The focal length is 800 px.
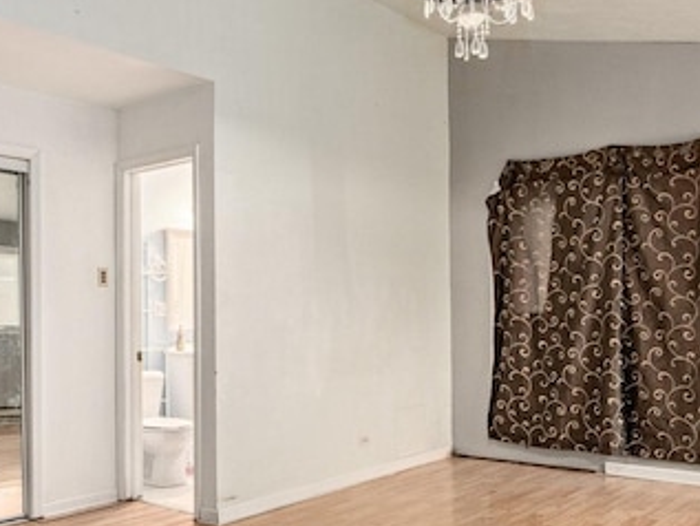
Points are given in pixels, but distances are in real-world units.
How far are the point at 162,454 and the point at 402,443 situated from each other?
72.3 inches

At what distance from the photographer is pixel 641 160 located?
5864mm

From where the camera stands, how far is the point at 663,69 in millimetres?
5905

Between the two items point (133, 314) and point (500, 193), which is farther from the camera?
point (500, 193)

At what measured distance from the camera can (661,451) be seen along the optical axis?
5.67 meters

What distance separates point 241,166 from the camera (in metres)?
4.94

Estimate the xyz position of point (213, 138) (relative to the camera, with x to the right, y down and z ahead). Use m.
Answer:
(-0.81, -0.73, 4.80)

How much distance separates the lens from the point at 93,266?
522 centimetres

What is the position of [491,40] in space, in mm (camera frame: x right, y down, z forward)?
(1142, -1774, 6594)

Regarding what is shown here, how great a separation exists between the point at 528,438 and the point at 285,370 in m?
2.27

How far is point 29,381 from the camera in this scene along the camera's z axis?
487 cm

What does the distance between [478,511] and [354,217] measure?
2224 mm

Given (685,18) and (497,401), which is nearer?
(685,18)

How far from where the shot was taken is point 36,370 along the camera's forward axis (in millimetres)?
4862

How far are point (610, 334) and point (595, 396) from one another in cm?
50

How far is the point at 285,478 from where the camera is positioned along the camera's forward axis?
16.7 ft

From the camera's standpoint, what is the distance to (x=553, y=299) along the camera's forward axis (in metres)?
6.22

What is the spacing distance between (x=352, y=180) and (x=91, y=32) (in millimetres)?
2223

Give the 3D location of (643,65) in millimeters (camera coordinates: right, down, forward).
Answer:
(2159, -1437, 5984)

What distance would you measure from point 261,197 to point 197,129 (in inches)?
22.1
